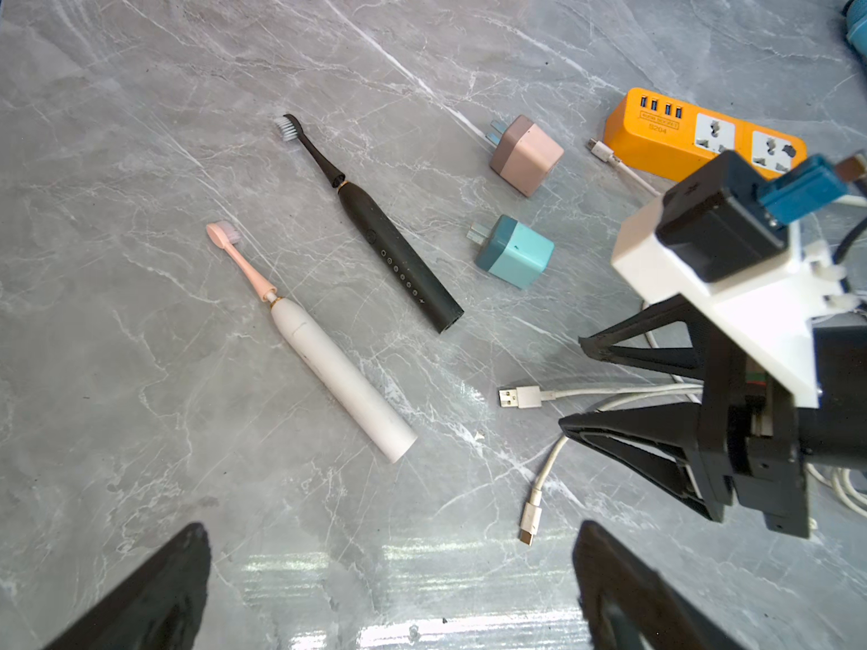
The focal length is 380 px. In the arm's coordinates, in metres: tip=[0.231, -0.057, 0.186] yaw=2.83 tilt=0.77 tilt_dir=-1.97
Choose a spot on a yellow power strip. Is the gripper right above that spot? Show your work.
Yellow power strip: at (665, 136)
Going straight down, the gripper lands at: (375, 485)
Error right in the image ≈ 0.241 m
Error up in the image ≈ 0.257 m
Image right, in the arm's axes = (cos(yaw), sin(yaw)) = (cos(2.83), sin(2.83)) = (-0.952, 0.307)
Image up, in the arm's axes = (-sin(yaw), cos(yaw)) = (-0.307, -0.952)
Move = error right × image right + error up × image up = 0.241 × (-0.952, 0.307) + 0.257 × (-0.307, -0.952) = (-0.308, -0.171) m
Target = tip + move = (0.231, -0.057) + (-0.308, -0.171) = (-0.077, -0.228) m
Distance to move = √((-0.308)² + (-0.171)²) = 0.352 m
Lined up (within 0.02 m)? 0.352 ≥ 0.02, so no
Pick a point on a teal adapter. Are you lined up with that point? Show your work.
Teal adapter: at (516, 250)
Going straight down, the gripper lands at: (375, 485)
Error right in the image ≈ 0.098 m
Error up in the image ≈ 0.149 m
Image right, in the arm's axes = (cos(yaw), sin(yaw)) = (cos(2.83), sin(2.83)) = (-0.952, 0.307)
Image up, in the arm's axes = (-sin(yaw), cos(yaw)) = (-0.307, -0.952)
Move = error right × image right + error up × image up = 0.098 × (-0.952, 0.307) + 0.149 × (-0.307, -0.952) = (-0.139, -0.112) m
Target = tip + move = (0.231, -0.057) + (-0.139, -0.112) = (0.092, -0.169) m
Distance to move = √((-0.139)² + (-0.112)²) = 0.179 m
Lined up (within 0.02 m)? 0.179 ≥ 0.02, so no
